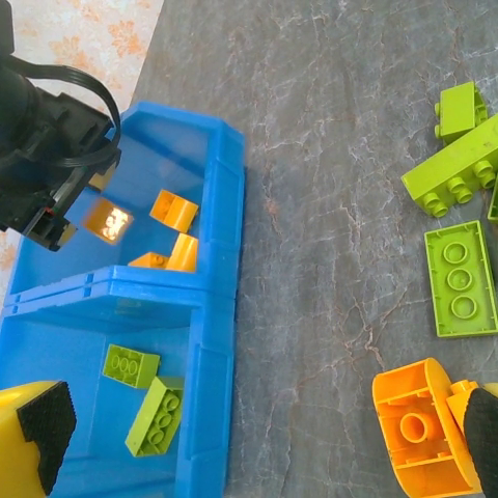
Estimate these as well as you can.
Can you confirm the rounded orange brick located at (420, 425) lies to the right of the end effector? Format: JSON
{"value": true}
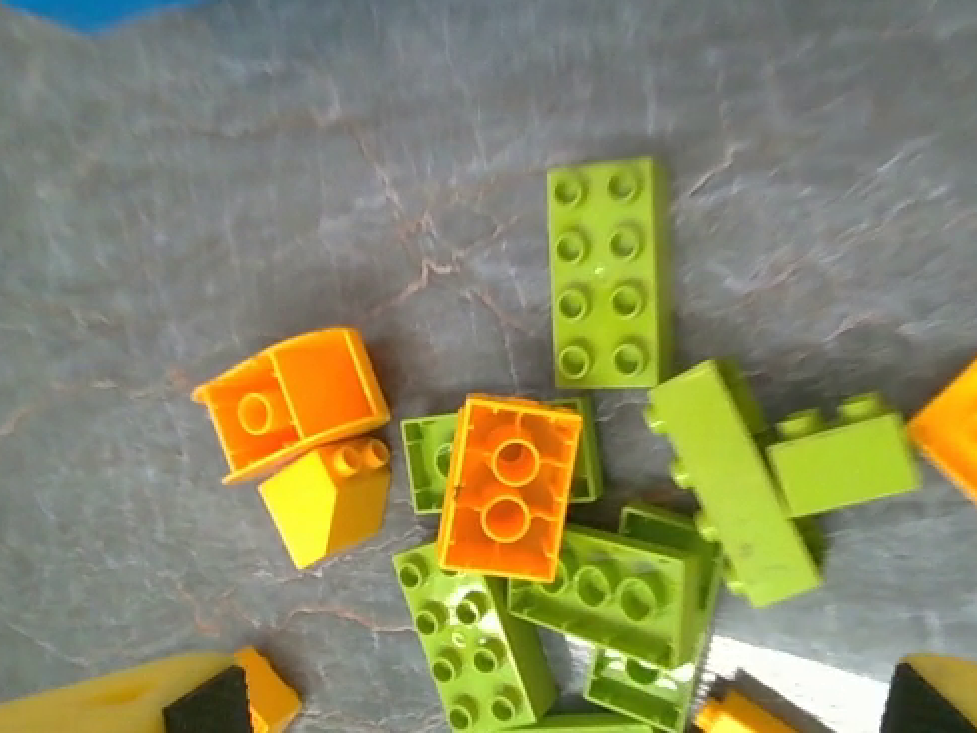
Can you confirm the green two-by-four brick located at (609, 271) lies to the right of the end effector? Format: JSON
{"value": true}
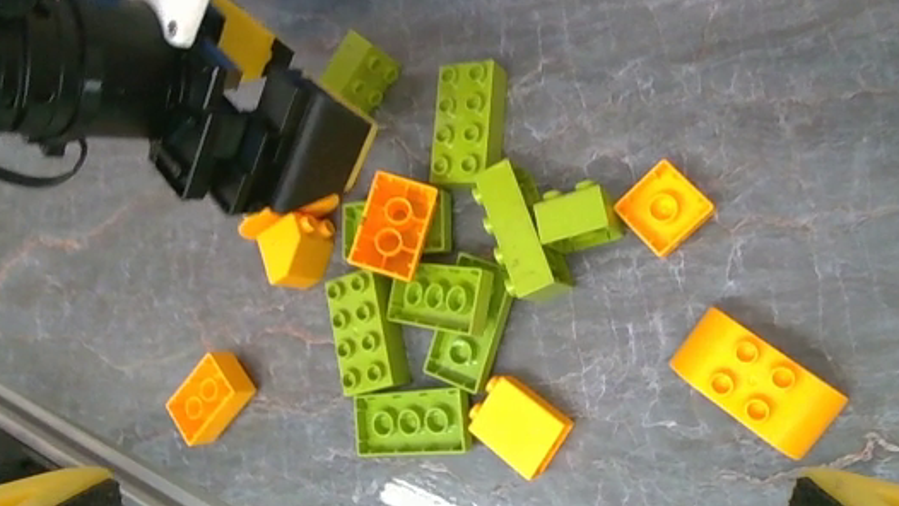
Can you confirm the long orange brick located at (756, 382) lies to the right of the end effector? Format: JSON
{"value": true}
